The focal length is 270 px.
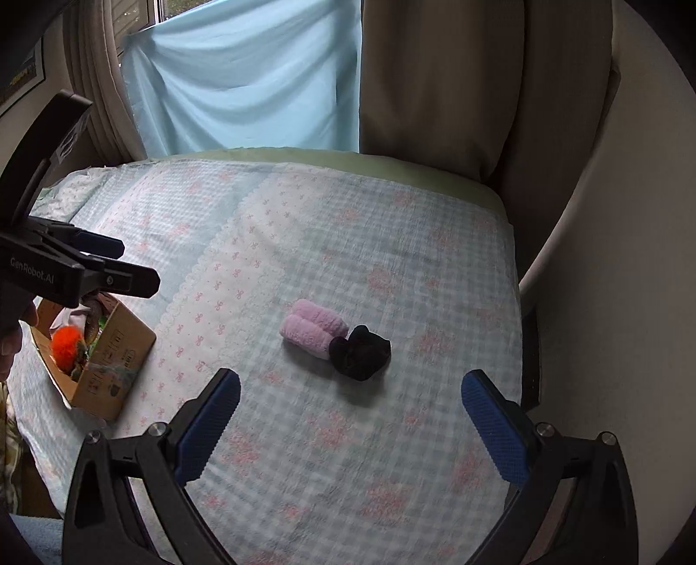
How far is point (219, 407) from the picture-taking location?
0.09 meters

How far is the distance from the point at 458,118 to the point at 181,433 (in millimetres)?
648

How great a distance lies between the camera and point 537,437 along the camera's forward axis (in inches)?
2.41

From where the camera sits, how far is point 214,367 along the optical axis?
31.7 centimetres

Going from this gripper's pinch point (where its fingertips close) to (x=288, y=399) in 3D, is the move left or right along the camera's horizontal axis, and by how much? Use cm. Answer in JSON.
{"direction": "left", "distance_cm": 7.2}

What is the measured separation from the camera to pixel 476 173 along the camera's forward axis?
553 millimetres

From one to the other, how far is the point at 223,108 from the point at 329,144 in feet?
1.59

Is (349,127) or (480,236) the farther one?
(349,127)

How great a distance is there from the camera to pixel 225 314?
0.36m

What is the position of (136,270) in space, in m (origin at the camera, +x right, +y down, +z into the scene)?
(-0.121, -0.016, 0.116)

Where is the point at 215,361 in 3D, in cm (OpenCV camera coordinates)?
(-17.9, 8.5, 32.2)

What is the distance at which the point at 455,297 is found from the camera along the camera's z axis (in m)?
0.37

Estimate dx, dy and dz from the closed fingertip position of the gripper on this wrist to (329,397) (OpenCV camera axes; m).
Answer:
(-0.024, 0.079, 0.165)

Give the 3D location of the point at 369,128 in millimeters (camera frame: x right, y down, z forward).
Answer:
(54, -445, 599)

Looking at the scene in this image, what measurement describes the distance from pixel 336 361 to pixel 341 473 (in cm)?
12.7

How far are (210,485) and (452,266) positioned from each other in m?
0.46

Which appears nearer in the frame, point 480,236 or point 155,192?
point 480,236

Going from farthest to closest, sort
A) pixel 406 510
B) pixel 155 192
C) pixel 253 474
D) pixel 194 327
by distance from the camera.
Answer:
pixel 155 192 > pixel 194 327 > pixel 253 474 > pixel 406 510

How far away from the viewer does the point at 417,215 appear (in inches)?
18.30

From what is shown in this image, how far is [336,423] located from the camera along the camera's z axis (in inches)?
10.88

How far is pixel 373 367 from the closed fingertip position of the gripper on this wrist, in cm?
16.0

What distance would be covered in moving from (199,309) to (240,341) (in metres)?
0.10

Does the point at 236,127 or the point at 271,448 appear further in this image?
the point at 236,127

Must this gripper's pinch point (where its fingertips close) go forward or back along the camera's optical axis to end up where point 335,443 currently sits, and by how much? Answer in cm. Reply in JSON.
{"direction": "forward", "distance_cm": 13.3}

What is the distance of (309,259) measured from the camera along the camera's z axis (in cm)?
41.3

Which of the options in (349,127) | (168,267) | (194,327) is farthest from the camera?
(349,127)

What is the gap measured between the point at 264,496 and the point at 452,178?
69.7cm
